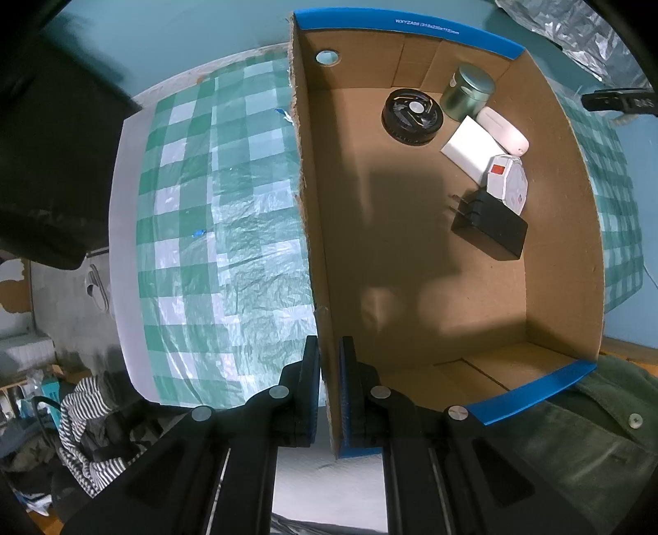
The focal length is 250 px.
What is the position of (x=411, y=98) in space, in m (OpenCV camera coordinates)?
(0.080, -0.170, 0.187)

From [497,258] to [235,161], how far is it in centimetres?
27.5

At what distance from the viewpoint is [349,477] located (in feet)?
0.941

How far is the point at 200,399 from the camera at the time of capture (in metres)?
0.222

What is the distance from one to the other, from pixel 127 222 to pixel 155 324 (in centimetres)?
12.5

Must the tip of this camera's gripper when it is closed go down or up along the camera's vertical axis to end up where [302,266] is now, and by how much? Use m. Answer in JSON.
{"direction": "up", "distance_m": 0.044}

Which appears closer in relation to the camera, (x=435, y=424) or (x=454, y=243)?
(x=435, y=424)

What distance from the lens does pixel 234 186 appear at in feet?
0.724

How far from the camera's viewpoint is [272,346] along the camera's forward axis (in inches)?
8.71

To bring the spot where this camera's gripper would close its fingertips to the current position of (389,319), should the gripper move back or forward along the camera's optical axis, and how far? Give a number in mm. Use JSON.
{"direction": "forward", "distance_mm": 86}

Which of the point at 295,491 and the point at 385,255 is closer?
the point at 385,255

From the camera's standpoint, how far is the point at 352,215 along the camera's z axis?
216mm

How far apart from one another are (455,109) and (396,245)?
6.57 inches

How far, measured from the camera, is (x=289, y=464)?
281mm

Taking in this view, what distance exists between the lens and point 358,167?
216 mm

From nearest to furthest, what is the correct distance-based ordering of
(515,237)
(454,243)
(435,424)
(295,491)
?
(435,424)
(515,237)
(454,243)
(295,491)

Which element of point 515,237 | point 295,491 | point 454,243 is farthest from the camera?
point 295,491

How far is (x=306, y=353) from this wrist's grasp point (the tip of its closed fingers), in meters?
0.028

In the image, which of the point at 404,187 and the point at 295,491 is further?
the point at 295,491

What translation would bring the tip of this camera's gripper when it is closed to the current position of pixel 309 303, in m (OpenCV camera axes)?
(-0.016, -0.011, 0.091)

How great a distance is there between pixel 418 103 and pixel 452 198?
0.326 feet

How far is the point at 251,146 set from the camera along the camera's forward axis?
0.220m

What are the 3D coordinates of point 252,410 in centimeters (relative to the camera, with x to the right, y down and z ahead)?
(-2.4, 4.2, 6.9)

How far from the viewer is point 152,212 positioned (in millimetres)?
223

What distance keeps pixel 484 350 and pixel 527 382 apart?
83 mm

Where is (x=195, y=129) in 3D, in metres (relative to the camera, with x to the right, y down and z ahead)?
(-0.150, -0.167, 0.221)

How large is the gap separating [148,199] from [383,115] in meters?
0.266
